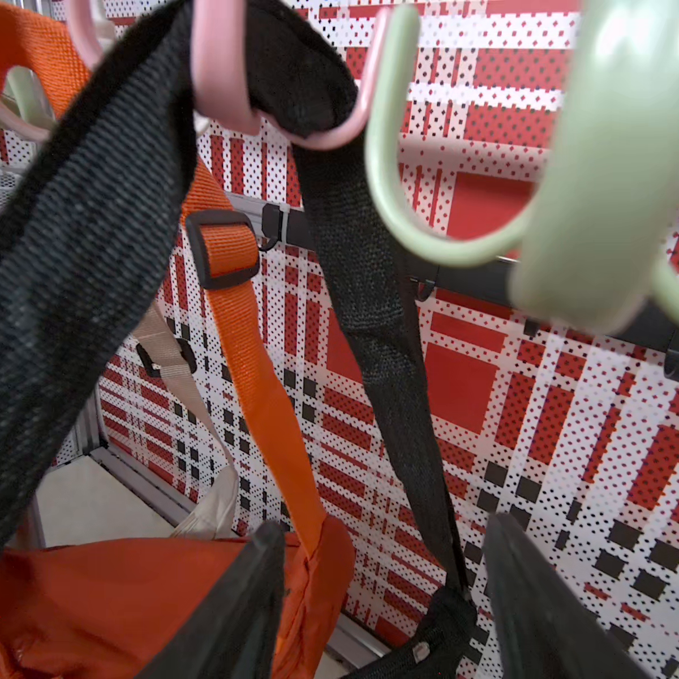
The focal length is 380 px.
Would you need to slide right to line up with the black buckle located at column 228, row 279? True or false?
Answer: False.
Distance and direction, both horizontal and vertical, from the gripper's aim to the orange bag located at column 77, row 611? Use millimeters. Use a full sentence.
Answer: Depth aside, aligning with the orange bag located at column 77, row 611 needs a move of 196mm left and 169mm down.
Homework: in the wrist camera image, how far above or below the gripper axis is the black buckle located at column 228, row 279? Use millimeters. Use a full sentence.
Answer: In the end effector's frame, the black buckle located at column 228, row 279's up/down displacement from the approach line is 34mm up.
